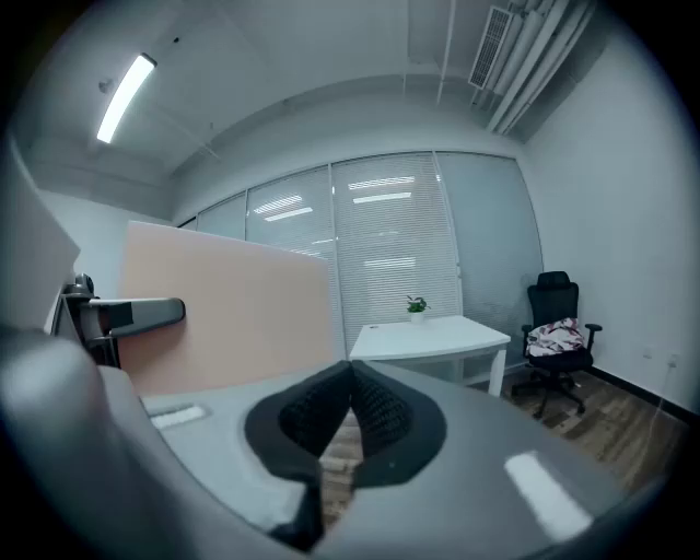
Question: Of the surface at [231, 228] and the table seen at [429, 337], which sits deeper in the scene?
Answer: The surface at [231, 228]

Question: Is it the case that the surface at [267, 197] is closer to the camera than the surface at [452, 286]?
Answer: No

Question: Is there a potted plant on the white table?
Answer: Yes, a small potted plant is on the white table.

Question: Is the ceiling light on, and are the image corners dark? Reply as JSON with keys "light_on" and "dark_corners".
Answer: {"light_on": true, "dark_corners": true}

Question: Tell me how far into the scene the surface at [485, 310] sits, measured from the camera.
Answer: About 1.30 m

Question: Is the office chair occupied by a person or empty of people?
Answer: Empty of people

Question: Say whether the surface at [225, 181] sits closer to the lens than the surface at [361, 292] does.
Answer: No

